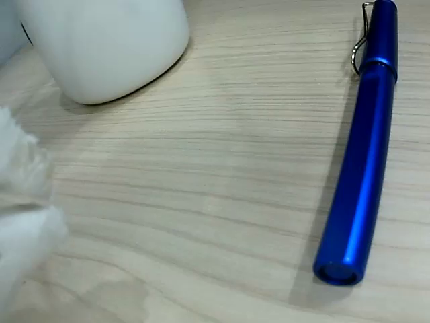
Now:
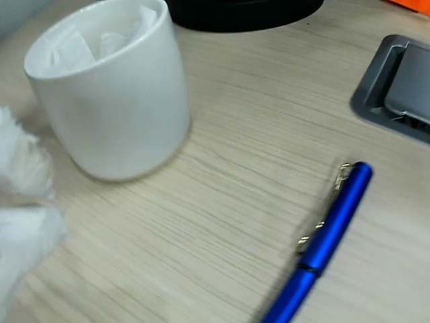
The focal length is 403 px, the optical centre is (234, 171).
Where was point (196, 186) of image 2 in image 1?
[212, 71]
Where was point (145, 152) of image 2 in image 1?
[147, 40]
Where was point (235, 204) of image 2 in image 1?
[263, 68]
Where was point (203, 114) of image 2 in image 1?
[202, 33]
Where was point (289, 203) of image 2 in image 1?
[324, 51]
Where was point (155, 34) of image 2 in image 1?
out of view
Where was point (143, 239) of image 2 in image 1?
[158, 130]
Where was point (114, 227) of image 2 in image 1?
[119, 135]
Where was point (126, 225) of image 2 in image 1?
[134, 127]
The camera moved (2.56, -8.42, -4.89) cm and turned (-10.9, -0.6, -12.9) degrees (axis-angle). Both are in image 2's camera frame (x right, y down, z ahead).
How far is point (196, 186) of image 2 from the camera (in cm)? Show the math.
Same point in image 1: (212, 71)
Lens distortion: small
Corrected for the turn = (212, 71) rotated by (10.9, 0.6, 12.9) degrees = (248, -17)
Disparity in y = -17 - 186 = -203 px
Pixels from centre = -17 - 171 = -188 px
Depth = (focal length · move down - pixels from centre · move ahead) / disparity = (403 · (-8.42) - (-188) · (-4.89)) / (-203) = (-3393.26 - 919.32) / (-203) = -4312.58 / (-203) = 21.2 cm
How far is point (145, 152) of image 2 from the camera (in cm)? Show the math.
Same point in image 1: (147, 40)
Lens distortion: too large to triangulate
Depth ≈ 19.8 cm
